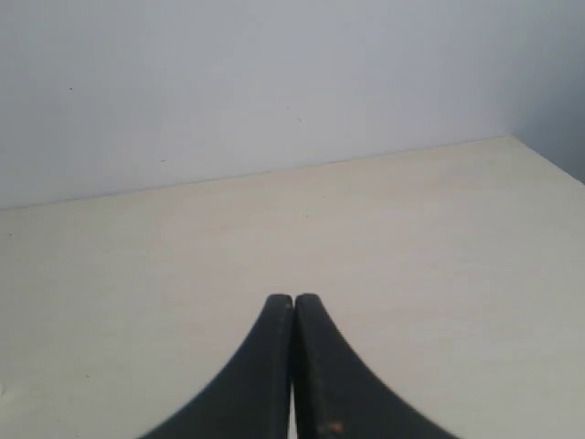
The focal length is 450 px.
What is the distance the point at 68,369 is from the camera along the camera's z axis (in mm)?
405

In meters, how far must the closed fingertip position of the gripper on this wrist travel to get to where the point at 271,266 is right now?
0.383

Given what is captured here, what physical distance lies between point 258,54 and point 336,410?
1.918ft

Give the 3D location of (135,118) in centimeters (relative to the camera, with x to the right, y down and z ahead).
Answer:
(-21.8, -11.7, 63.5)

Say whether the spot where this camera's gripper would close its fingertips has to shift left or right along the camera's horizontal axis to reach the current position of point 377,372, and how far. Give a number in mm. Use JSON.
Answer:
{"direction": "right", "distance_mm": 70}

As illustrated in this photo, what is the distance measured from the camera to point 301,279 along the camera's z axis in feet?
1.566

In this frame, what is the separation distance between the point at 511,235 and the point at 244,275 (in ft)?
0.985

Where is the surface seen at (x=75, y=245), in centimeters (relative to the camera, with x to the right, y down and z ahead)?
(-27.4, 5.5, 57.7)

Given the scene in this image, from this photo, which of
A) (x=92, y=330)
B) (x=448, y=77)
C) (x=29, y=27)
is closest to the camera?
(x=92, y=330)

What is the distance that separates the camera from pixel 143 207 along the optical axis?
0.647m

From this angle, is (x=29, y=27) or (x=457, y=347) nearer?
(x=457, y=347)

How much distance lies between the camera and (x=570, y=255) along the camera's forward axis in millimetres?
467

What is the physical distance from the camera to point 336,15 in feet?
1.923

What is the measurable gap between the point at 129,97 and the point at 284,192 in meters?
0.249

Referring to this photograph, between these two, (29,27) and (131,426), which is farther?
(29,27)

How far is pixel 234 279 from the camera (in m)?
0.489

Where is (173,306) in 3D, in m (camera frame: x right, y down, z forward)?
(-0.120, 0.107, 0.462)

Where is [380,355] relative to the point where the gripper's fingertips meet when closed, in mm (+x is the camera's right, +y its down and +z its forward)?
(76, 98, 263)

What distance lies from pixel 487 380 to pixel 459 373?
0.81 inches

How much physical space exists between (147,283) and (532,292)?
391mm

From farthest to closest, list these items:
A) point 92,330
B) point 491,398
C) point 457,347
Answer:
point 92,330 > point 457,347 > point 491,398

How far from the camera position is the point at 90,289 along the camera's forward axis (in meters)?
0.499

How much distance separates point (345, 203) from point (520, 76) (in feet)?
1.068

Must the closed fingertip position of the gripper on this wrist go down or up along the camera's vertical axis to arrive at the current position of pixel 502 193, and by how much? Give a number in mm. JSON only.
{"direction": "up", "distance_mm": 43}

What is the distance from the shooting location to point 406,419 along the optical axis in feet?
0.216

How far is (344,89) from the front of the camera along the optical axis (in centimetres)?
64.2

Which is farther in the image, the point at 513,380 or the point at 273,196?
the point at 273,196
